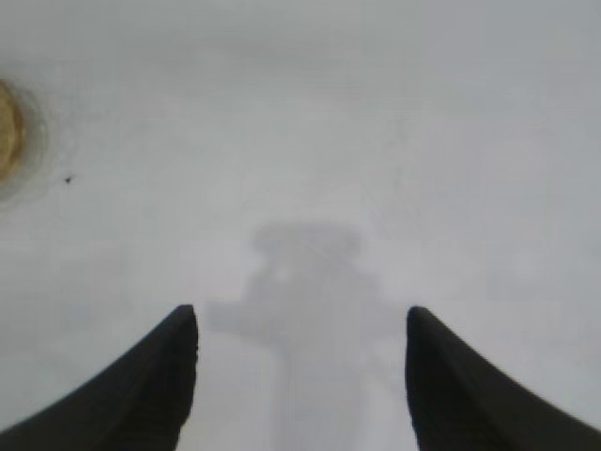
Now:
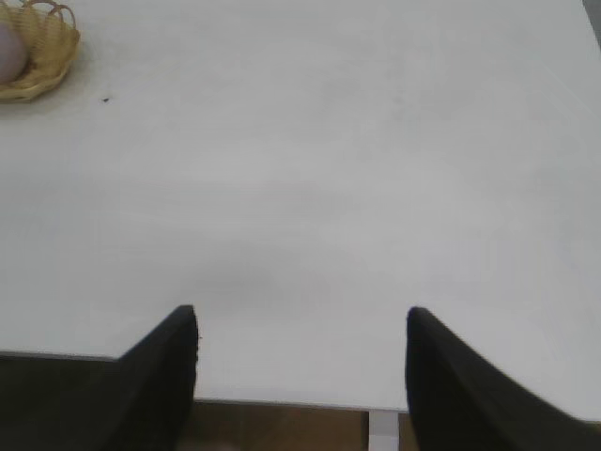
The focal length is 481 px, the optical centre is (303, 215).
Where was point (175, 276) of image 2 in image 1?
hidden
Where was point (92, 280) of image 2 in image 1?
hidden
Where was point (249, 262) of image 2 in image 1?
[243, 387]
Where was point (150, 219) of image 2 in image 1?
hidden
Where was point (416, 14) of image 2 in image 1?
[425, 53]
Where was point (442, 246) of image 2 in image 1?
hidden
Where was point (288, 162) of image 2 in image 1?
[277, 273]
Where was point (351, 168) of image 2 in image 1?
[339, 280]
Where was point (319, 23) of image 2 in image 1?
[311, 72]
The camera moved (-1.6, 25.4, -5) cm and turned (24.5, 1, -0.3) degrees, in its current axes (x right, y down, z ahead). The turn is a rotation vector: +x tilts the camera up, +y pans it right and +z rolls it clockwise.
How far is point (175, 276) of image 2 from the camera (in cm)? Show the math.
In image 1: hidden, so can't triangulate
Depth ≈ 34.0 cm
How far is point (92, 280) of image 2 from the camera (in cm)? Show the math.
In image 1: hidden, so can't triangulate
Depth ≈ 33.7 cm
